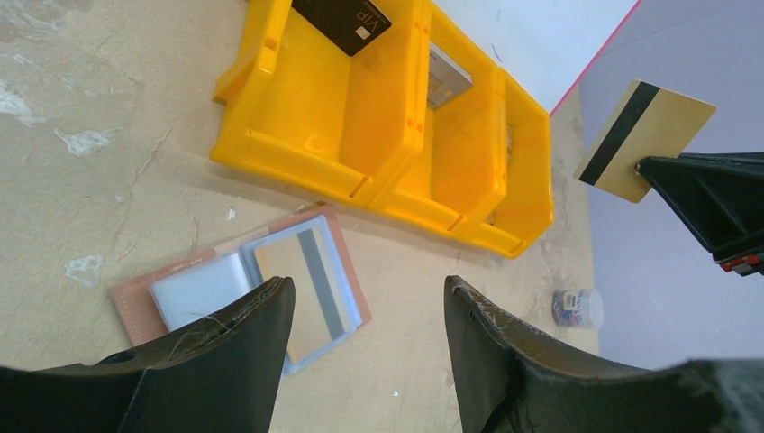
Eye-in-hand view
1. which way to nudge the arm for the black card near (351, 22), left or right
left
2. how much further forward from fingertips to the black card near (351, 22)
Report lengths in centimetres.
26 centimetres
